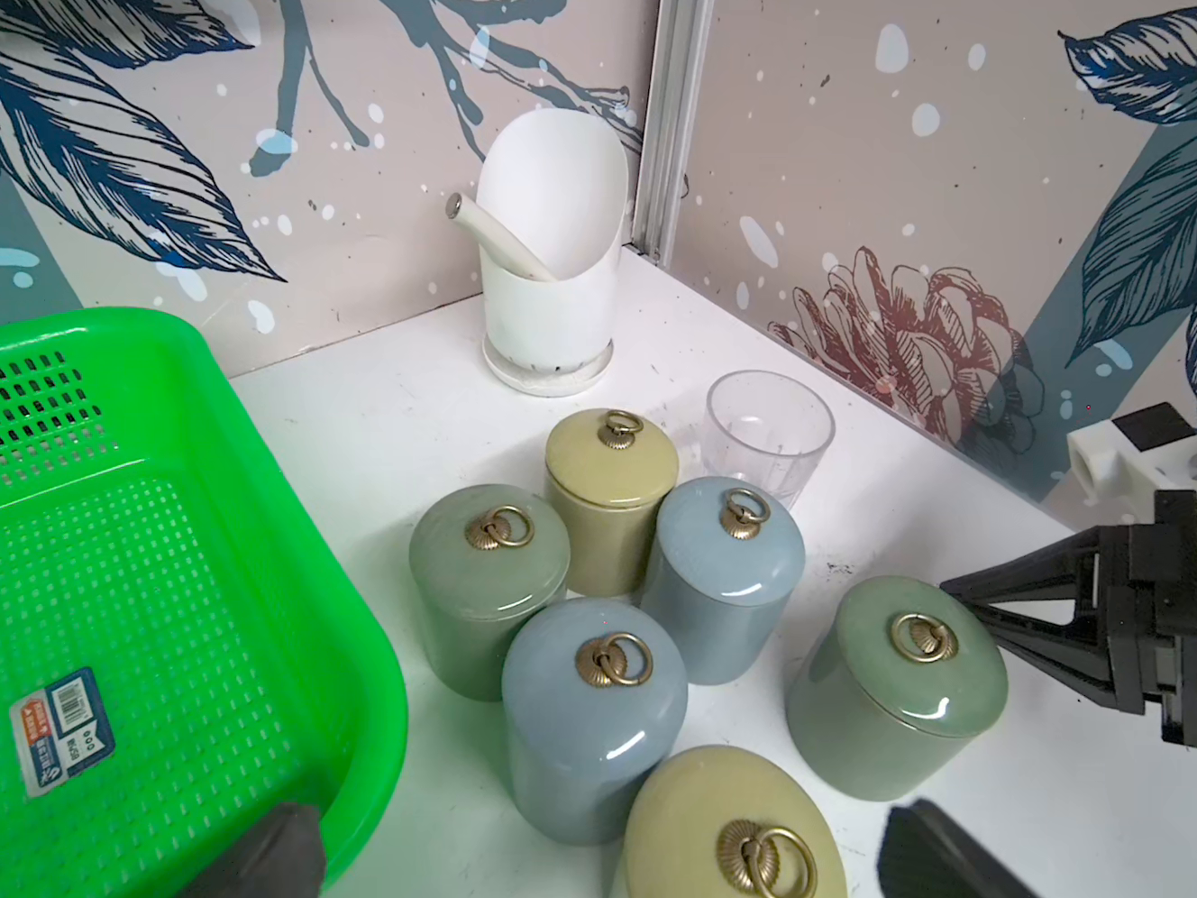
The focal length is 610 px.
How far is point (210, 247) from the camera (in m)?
0.49
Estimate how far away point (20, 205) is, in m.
0.40
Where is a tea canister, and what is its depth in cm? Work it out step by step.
Location: (593, 682)
Endpoints: (506, 728), (684, 712)
Apparent size = sqrt((684 - 506)**2 + (728 - 712)**2) = 179 px
Actual size ~ 7.3 cm
Distance = focal length * actual size / apparent size = 610 * 7.3 / 179 = 24.9 cm
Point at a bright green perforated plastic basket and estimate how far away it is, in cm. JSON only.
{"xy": [29, 508], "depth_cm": 38.5}
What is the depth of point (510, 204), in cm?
49.6
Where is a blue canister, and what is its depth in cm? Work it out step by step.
Location: (726, 569)
Endpoints: (652, 548), (780, 614)
Apparent size = sqrt((780 - 652)**2 + (614 - 548)**2) = 144 px
Actual size ~ 7.2 cm
Distance = focal length * actual size / apparent size = 610 * 7.2 / 144 = 30.5 cm
